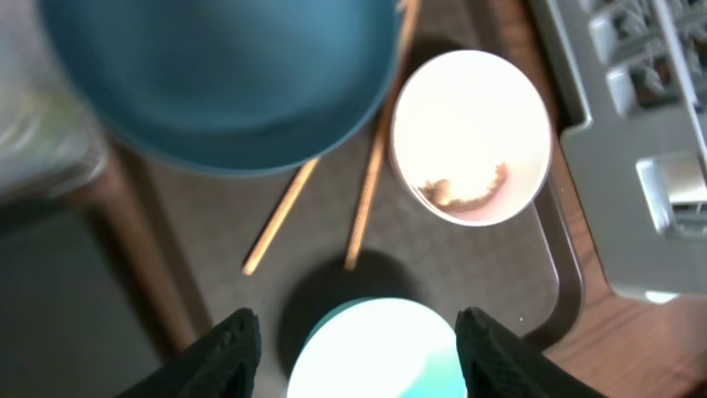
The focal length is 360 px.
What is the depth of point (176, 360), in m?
0.067
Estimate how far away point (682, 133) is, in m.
0.235
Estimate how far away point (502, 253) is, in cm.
30.2
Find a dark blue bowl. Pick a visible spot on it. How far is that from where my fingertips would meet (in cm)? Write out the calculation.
Where the fingertips would meet: at (352, 326), depth ≈ 9.5 cm
Dark blue bowl: at (232, 84), depth ≈ 24.8 cm
Forward = object depth − fingertip depth = 24.8 − 9.5 = 15.3 cm
Right of the fingertips ≈ -8.5 cm
Down from the fingertips ≈ -11.4 cm
Distance = √(forward² + right² + down²) = √(15.3² + (-8.5)² + (-11.4)²) = 20.9 cm
